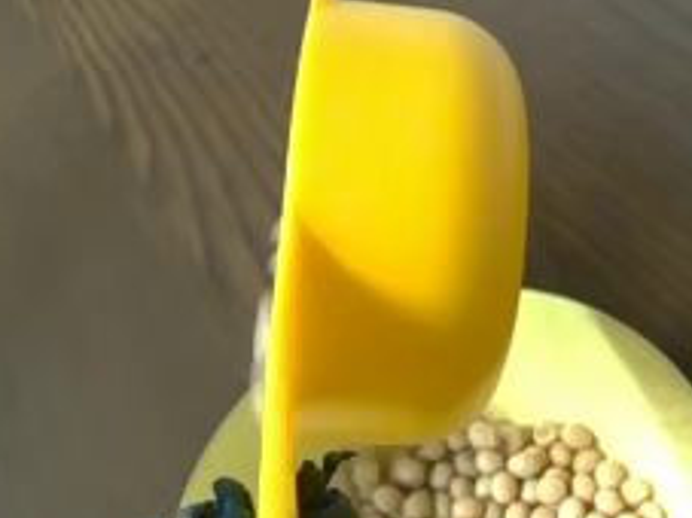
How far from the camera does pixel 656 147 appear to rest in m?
0.357

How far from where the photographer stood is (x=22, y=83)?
0.570 metres

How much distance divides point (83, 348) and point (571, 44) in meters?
0.235

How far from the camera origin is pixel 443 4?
0.458 m

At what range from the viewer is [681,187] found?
342 millimetres

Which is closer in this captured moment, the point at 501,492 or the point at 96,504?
the point at 501,492

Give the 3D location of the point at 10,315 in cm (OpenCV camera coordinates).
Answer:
(-15.2, 2.6, 43.6)

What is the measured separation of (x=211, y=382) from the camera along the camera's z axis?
36.6 centimetres

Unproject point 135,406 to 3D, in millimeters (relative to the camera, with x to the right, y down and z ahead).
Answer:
(-81, 56, 373)

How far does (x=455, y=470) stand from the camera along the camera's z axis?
0.248 meters

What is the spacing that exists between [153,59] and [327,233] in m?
0.446

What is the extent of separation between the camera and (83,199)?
18.49 inches

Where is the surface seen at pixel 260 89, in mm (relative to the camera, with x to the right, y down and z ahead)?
(-42, -81, 472)

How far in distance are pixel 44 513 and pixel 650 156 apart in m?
0.251

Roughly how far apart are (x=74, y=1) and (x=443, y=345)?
1.835 ft

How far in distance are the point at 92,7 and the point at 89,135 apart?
0.428 feet

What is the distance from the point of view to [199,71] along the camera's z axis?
50.2cm

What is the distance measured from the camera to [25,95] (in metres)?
0.557

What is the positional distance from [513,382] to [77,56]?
1.326 feet
